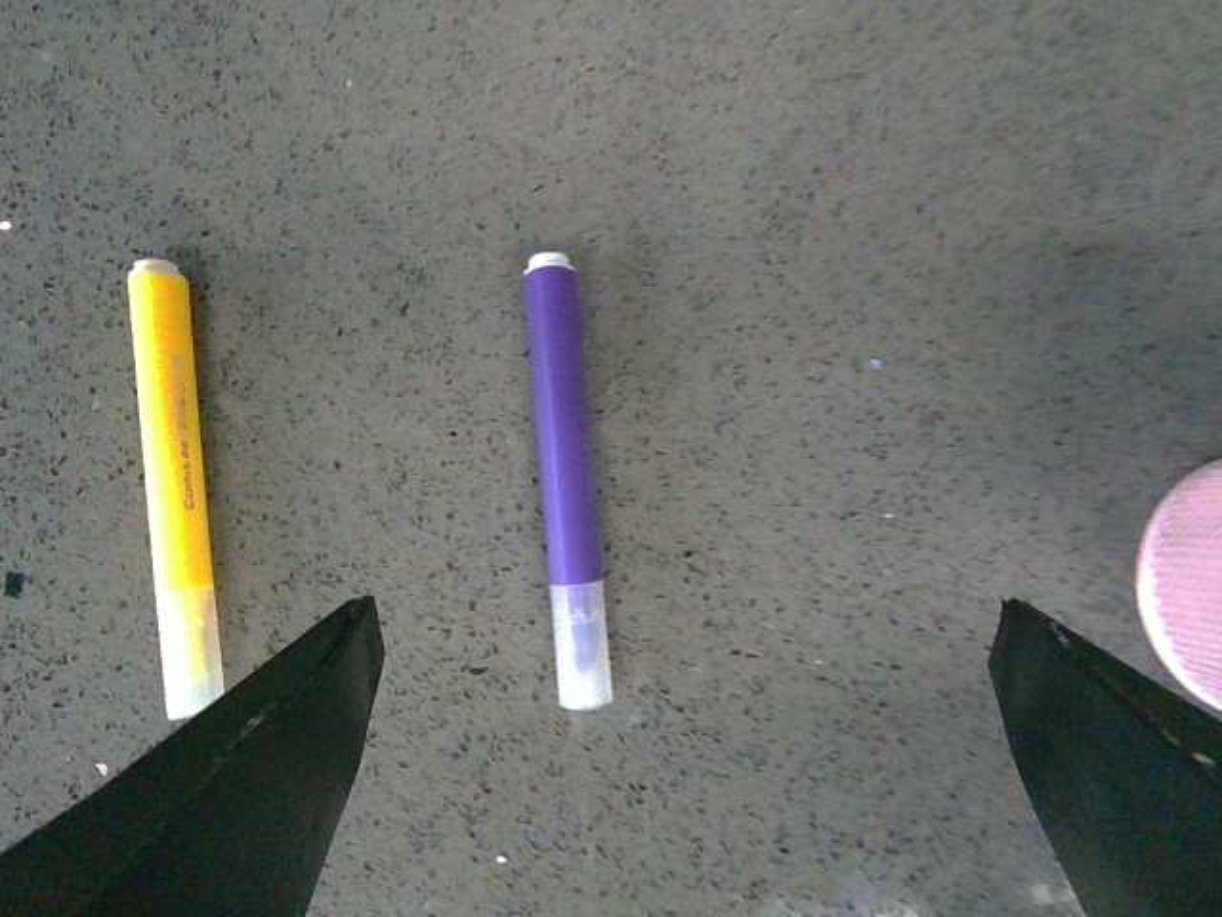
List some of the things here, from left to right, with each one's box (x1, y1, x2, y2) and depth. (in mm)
yellow marker: [128, 258, 223, 720]; 218 mm
purple marker: [525, 252, 613, 711]; 215 mm
pink round object: [1136, 460, 1222, 711]; 220 mm

